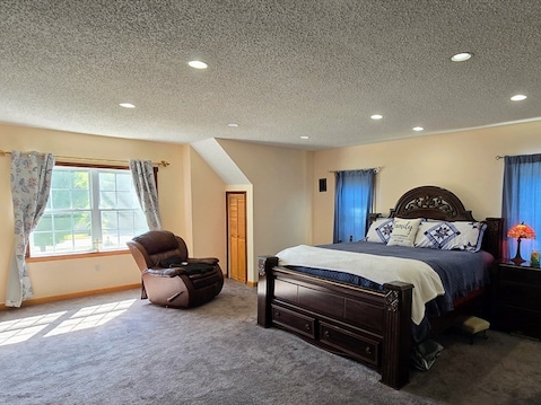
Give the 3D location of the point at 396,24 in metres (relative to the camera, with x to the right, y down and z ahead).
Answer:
(0.63, -0.89, 1.61)

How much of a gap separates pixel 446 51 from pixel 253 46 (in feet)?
3.72

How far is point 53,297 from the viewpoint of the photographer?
468 cm

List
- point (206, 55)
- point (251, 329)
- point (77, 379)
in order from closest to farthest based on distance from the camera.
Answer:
point (206, 55) → point (77, 379) → point (251, 329)

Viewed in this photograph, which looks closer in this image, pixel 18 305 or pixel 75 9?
pixel 75 9

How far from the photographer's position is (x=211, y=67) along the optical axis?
2199mm

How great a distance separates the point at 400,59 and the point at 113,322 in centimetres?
395

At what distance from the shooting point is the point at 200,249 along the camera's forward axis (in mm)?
5718

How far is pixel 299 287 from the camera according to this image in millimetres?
3398

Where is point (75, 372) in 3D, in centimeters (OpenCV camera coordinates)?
(-162, 142, 280)

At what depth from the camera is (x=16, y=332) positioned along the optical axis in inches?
143

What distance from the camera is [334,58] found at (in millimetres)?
2015

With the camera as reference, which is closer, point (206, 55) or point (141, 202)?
point (206, 55)

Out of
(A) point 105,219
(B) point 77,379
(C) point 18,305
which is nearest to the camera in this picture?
(B) point 77,379

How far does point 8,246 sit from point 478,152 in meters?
6.19

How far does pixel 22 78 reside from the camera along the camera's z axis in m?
2.48

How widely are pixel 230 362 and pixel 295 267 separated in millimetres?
1145

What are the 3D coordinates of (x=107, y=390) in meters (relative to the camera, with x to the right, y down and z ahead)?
(-1.22, 1.42, 2.53)

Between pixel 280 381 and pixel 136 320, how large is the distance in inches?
83.3

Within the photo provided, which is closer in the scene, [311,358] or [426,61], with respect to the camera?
[426,61]

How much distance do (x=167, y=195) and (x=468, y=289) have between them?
4.53 meters

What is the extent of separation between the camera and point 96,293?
4973mm

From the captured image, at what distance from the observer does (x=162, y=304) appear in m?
4.40
